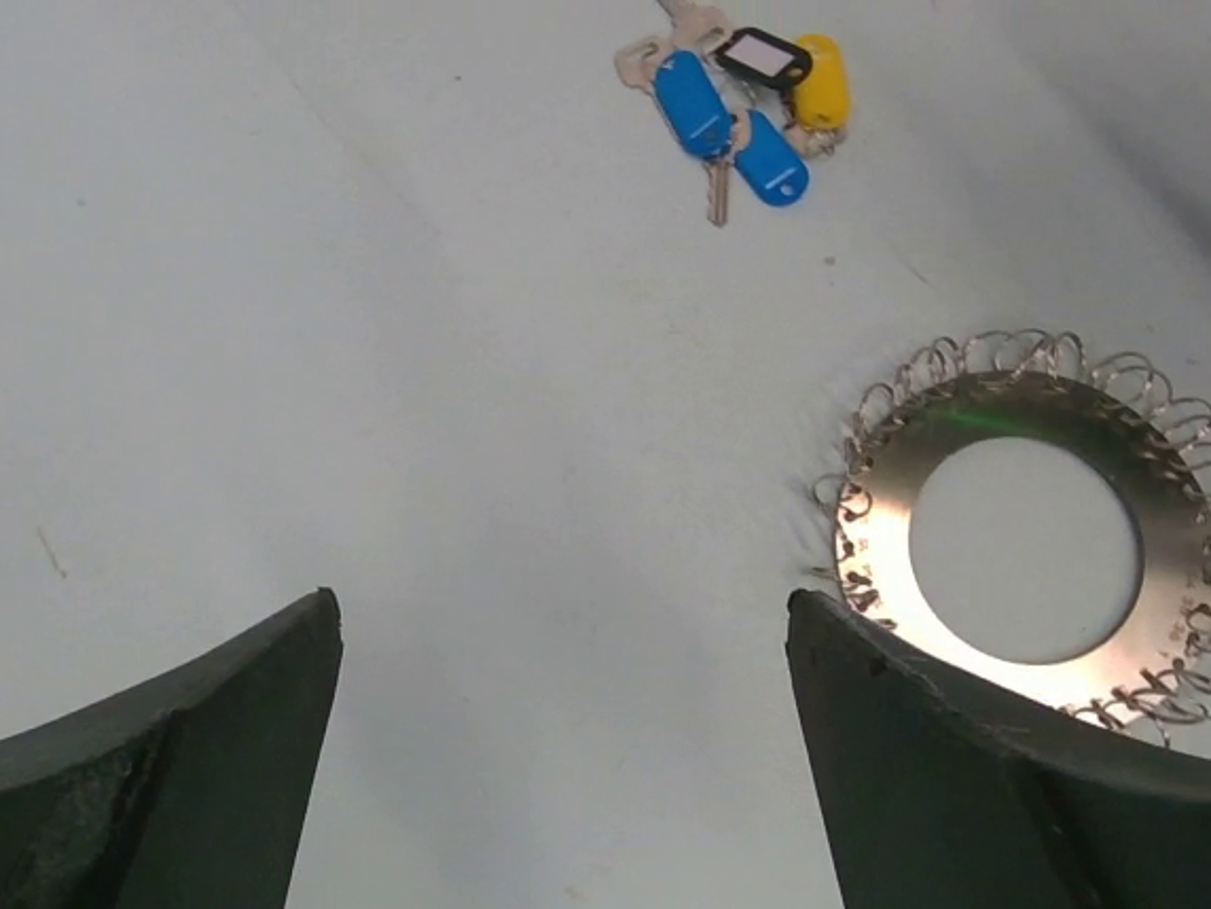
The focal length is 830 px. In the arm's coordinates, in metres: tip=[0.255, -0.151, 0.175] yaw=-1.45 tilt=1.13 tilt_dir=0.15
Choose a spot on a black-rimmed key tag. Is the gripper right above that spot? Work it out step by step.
Black-rimmed key tag: at (754, 54)
Spot straight below the gripper: (594, 670)
Error right in the picture ~ 0.073 m
Error up in the picture ~ 0.256 m
Picture right, in the arm's axes = (cos(yaw), sin(yaw)) = (cos(-1.45), sin(-1.45)) = (0.121, -0.993)
Picture up, in the arm's axes = (-sin(yaw), cos(yaw)) = (0.993, 0.121)
Move = error right * picture right + error up * picture up = 0.073 * (0.121, -0.993) + 0.256 * (0.993, 0.121) = (0.263, -0.042) m
Goal = tip + move = (0.255, -0.151) + (0.263, -0.042) = (0.518, -0.193) m
Length of the move = sqrt(0.263**2 + (-0.042)**2) = 0.266 m
Lined up (within 0.02 m)? 0.266 >= 0.02, so no
